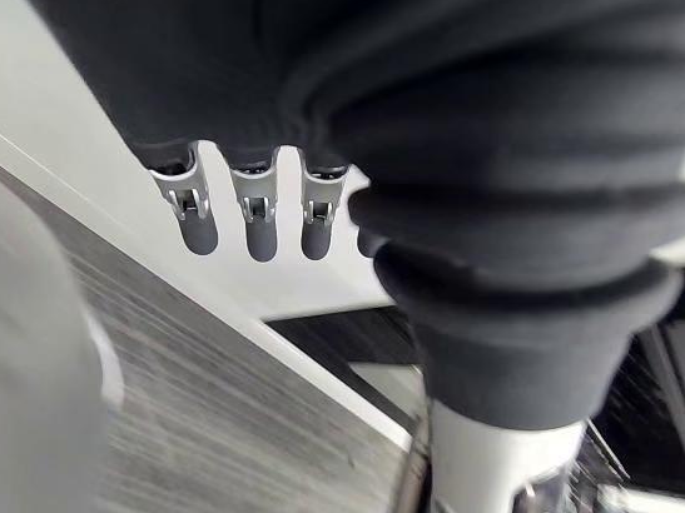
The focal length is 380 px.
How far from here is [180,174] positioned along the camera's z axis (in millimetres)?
149

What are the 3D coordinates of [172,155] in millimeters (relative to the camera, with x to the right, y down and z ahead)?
(-57, -33, 129)

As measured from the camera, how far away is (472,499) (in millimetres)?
75

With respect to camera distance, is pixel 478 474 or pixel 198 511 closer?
pixel 478 474

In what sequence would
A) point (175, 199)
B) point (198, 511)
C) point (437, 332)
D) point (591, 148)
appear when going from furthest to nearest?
1. point (198, 511)
2. point (175, 199)
3. point (437, 332)
4. point (591, 148)

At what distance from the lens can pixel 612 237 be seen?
55 millimetres

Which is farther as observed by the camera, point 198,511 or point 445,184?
point 198,511

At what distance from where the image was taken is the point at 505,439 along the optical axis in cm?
7.4

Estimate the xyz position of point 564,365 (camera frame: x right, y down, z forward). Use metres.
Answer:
(0.037, 0.018, 0.062)

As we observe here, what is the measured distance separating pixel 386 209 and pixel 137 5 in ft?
0.184

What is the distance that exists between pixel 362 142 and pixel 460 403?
0.057 meters

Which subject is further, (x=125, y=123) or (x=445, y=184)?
(x=125, y=123)

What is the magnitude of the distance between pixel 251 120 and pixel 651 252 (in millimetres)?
74

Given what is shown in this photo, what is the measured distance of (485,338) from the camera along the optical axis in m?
0.063

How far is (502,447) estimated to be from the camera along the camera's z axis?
74 mm

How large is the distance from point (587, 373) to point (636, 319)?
1.2cm

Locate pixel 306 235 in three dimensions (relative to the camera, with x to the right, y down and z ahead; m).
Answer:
(-0.018, -0.010, 0.190)

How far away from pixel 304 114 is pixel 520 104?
36 millimetres

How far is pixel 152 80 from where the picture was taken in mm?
83

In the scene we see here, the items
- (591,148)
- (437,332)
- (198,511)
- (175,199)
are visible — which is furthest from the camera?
(198,511)

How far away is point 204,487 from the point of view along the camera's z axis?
0.567 meters

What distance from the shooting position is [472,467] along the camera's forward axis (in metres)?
0.076
